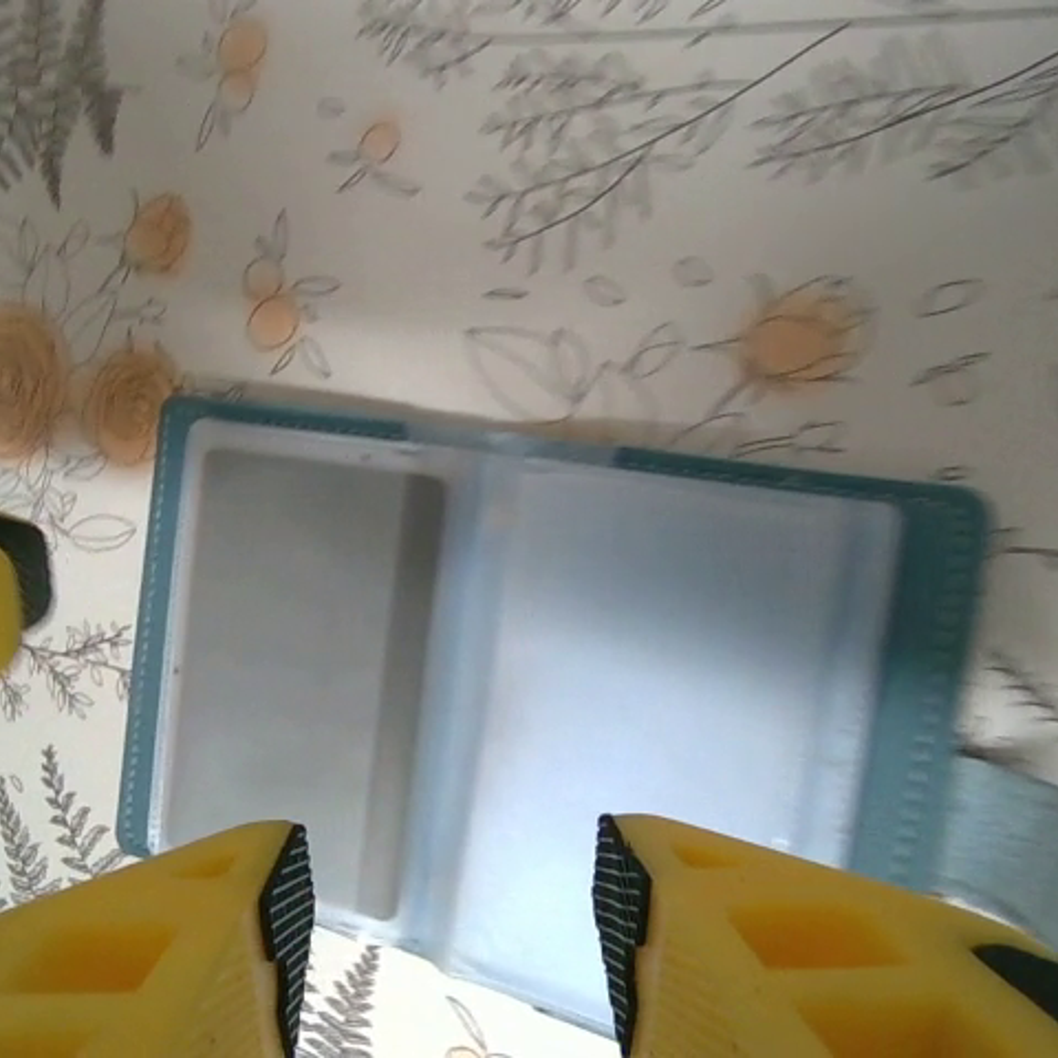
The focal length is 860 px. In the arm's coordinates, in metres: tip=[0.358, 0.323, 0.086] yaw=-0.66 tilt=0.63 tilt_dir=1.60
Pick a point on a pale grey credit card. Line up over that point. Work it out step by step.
Pale grey credit card: pixel (294, 662)
Spot straight below the gripper: (592, 746)
Gap right in the image ≈ -0.058 m
Gap up in the image ≈ 0.013 m
Image right, in the arm's axes = (cos(yaw), sin(yaw)) = (cos(-0.66), sin(-0.66)) = (0.790, -0.613)
Image up, in the arm's axes = (-sin(yaw), cos(yaw)) = (0.613, 0.790)
Move = gap right × image right + gap up × image up = -0.058 × (0.790, -0.613) + 0.013 × (0.613, 0.790) = (-0.038, 0.046) m
Target = tip + move = (0.358, 0.323) + (-0.038, 0.046) = (0.320, 0.369) m
Length of the move = √((-0.038)² + 0.046²) = 0.060 m
Lined up already (within 0.02 m)? 0.060 ≥ 0.02, so no
